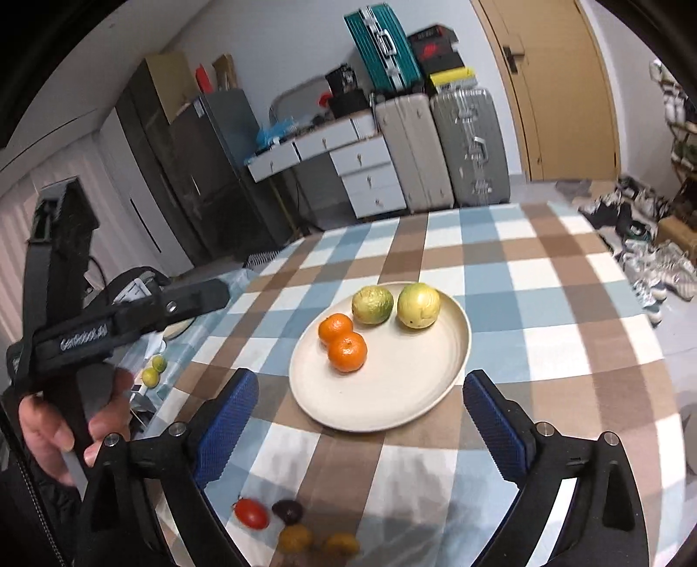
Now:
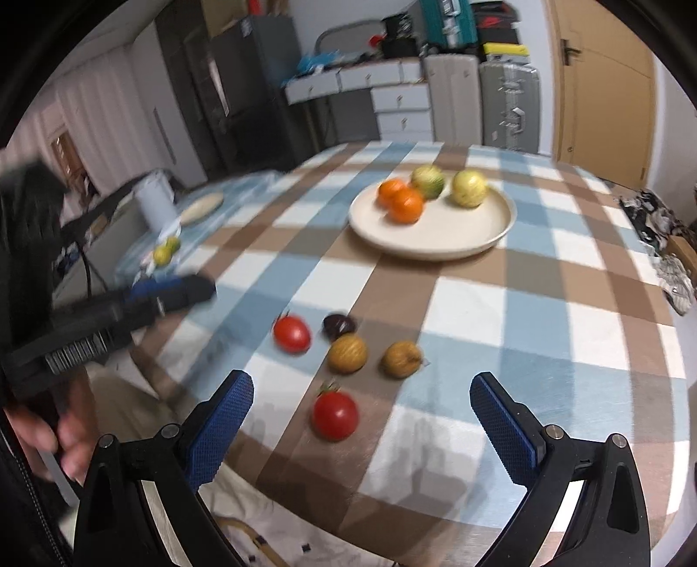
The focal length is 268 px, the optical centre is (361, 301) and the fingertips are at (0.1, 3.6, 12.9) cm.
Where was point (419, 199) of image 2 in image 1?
[361, 341]
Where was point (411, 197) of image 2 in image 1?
[349, 346]
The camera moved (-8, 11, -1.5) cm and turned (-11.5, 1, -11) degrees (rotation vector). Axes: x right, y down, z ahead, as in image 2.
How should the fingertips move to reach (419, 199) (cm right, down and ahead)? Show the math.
In image 1: (361, 341)
Lens distortion: too large to triangulate
Estimated depth ≈ 30.7 cm
Right of the camera ≈ 7.2 cm
Down from the camera ≈ -12.4 cm
Offset = (right, down, depth) - fingertips = (7.2, -12.4, 30.7) - (0.1, 3.6, 12.9) = (7.1, -16.0, 17.8) cm
Between the fingers? no
